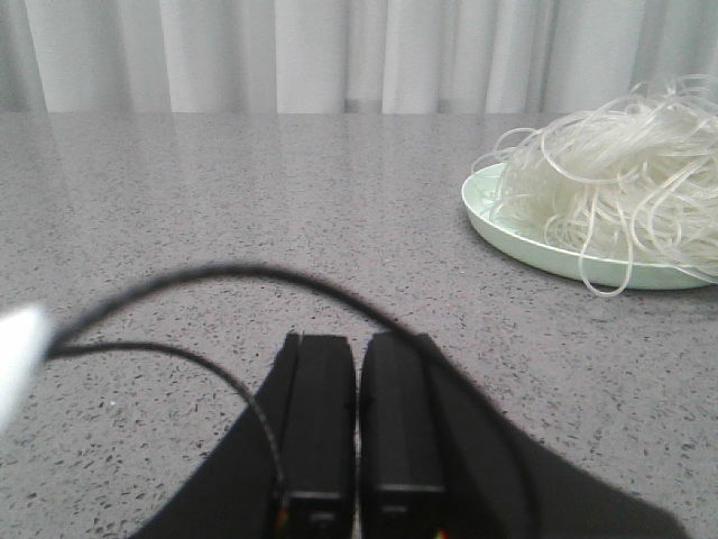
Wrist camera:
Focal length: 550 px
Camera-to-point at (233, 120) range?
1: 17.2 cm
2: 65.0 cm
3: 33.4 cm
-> 2: 65.0 cm
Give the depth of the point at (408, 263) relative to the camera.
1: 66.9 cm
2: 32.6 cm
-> 2: 32.6 cm
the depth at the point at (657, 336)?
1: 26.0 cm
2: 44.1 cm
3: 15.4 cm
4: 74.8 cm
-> 1: 26.0 cm
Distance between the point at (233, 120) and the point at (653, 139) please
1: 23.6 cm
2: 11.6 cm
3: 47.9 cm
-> 3: 47.9 cm
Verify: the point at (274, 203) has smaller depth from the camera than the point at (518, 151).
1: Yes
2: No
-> 2: No
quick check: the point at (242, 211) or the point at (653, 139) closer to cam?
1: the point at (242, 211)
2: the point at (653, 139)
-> 2: the point at (653, 139)
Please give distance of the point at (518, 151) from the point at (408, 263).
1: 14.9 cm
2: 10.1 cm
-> 2: 10.1 cm
